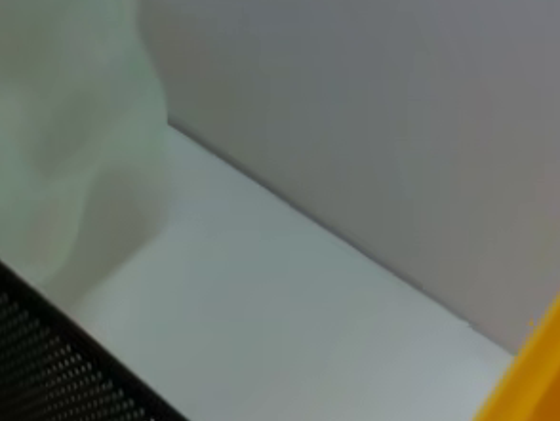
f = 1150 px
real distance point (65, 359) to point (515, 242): 0.186 meters
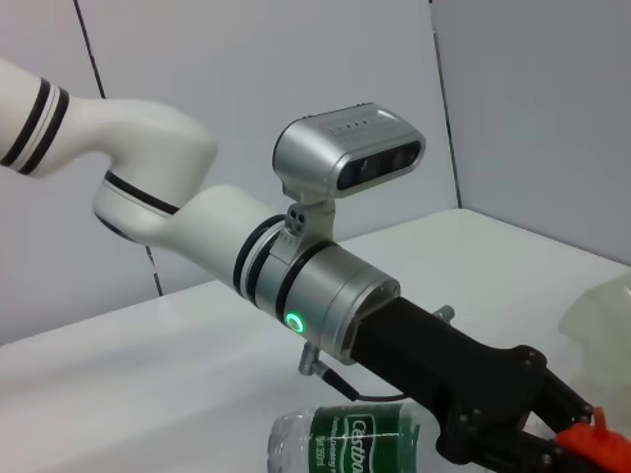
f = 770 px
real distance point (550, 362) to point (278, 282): 0.265 meters
